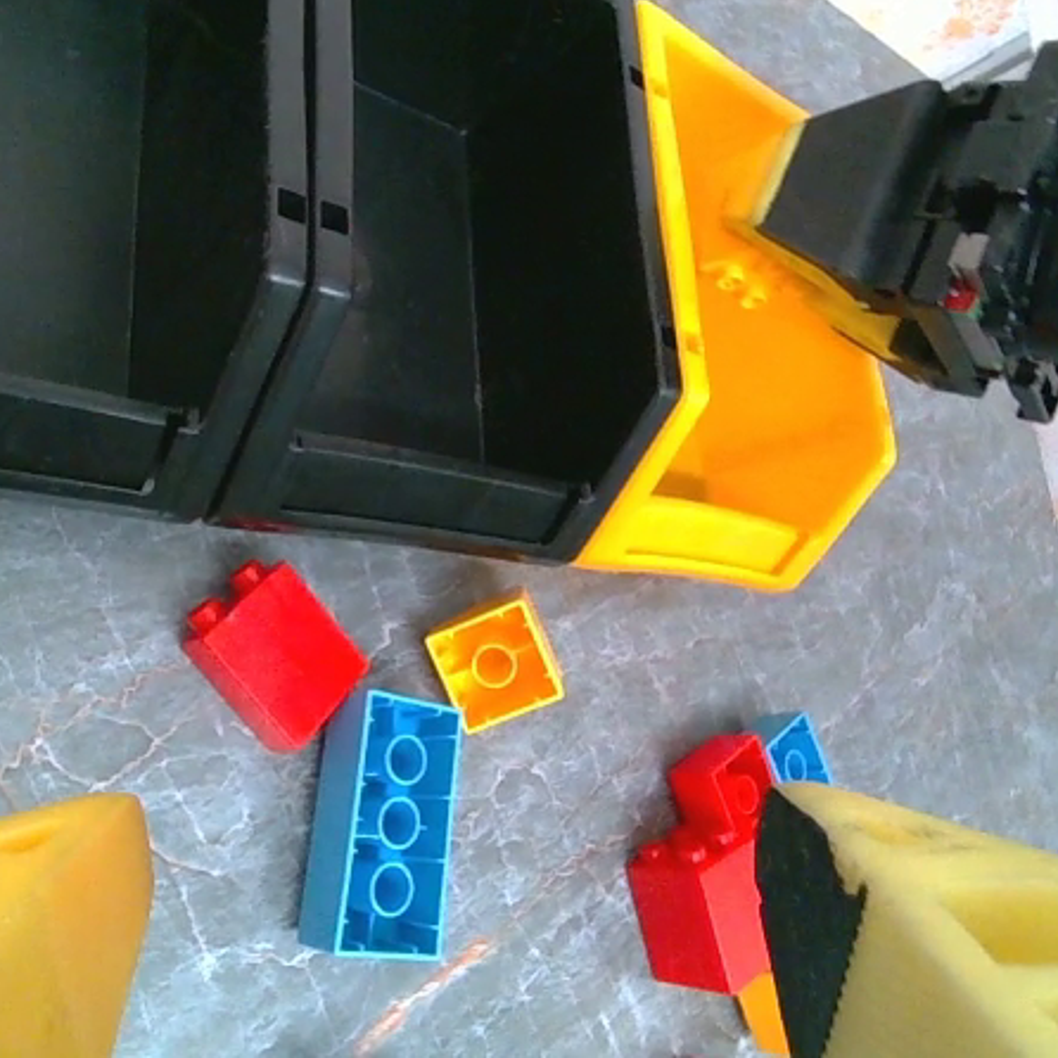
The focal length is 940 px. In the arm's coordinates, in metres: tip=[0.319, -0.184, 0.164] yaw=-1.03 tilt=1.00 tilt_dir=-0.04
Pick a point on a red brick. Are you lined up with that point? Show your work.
Red brick: pixel (276, 653)
Where the gripper would land if it went straight down: (15, 823)
Offset right in the image: about 0.055 m
Offset up in the image: about 0.041 m
Image right, in the arm's axes = (cos(yaw), sin(yaw)) = (cos(-1.03), sin(-1.03)) = (0.515, -0.857)
Image up, in the arm's axes = (-sin(yaw), cos(yaw)) = (0.857, 0.515)
Move = offset right * image right + offset up * image up = 0.055 * (0.515, -0.857) + 0.041 * (0.857, 0.515) = (0.063, -0.026) m
Target = tip + move = (0.319, -0.184) + (0.063, -0.026) = (0.382, -0.210) m
Length of the move = sqrt(0.063^2 + (-0.026)^2) = 0.068 m
Lined up (within 0.02 m)? 0.068 >= 0.02, so no
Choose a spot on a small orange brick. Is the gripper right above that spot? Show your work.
Small orange brick: pixel (494, 663)
Where the gripper would land if it went straight down: (15, 823)
Offset right in the image: about 0.125 m
Offset up in the image: about 0.044 m
Image right, in the arm's axes = (cos(yaw), sin(yaw)) = (cos(-1.03), sin(-1.03)) = (0.515, -0.857)
Image up, in the arm's axes = (-sin(yaw), cos(yaw)) = (0.857, 0.515)
Move = offset right * image right + offset up * image up = 0.125 * (0.515, -0.857) + 0.044 * (0.857, 0.515) = (0.102, -0.084) m
Target = tip + move = (0.319, -0.184) + (0.102, -0.084) = (0.421, -0.268) m
Length of the move = sqrt(0.102^2 + (-0.084)^2) = 0.132 m
Lined up (within 0.02 m)? 0.132 >= 0.02, so no
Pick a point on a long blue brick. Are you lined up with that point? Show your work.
Long blue brick: pixel (383, 821)
Where the gripper would land if it went straight down: (15, 823)
Offset right in the image: about 0.088 m
Offset up in the image: about -0.001 m
Image right, in the arm's axes = (cos(yaw), sin(yaw)) = (cos(-1.03), sin(-1.03)) = (0.515, -0.857)
Image up, in the arm's axes = (-sin(yaw), cos(yaw)) = (0.857, 0.515)
Move = offset right * image right + offset up * image up = 0.088 * (0.515, -0.857) + (-0.001) * (0.857, 0.515) = (0.044, -0.076) m
Target = tip + move = (0.319, -0.184) + (0.044, -0.076) = (0.363, -0.260) m
Length of the move = sqrt(0.044^2 + (-0.076)^2) = 0.088 m
Lined up (within 0.02 m)? 0.088 >= 0.02, so no
